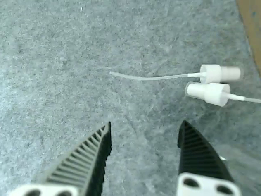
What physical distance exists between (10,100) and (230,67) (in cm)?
26.3

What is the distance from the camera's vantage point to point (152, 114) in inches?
8.15

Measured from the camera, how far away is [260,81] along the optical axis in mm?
197

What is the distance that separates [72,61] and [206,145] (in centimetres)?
19.0

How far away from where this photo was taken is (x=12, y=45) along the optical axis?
0.253 meters

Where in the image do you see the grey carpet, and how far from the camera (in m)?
(60, 40), 0.242 m

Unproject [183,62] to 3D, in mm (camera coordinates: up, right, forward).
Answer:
(40, 60, 212)

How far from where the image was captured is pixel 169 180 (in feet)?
0.632

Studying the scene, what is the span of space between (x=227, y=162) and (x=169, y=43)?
0.467ft

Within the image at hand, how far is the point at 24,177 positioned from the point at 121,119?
133 mm

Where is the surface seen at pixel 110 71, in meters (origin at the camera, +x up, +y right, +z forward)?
(0.031, -0.025, 0.223)

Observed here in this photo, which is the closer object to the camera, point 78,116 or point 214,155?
point 214,155

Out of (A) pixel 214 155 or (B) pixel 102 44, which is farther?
(B) pixel 102 44

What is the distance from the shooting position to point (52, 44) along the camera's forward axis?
0.796 feet

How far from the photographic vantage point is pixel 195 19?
21.8 cm

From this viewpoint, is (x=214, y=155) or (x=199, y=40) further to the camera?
(x=199, y=40)

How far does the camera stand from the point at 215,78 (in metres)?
0.193

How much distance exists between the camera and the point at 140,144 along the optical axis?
8.01 inches
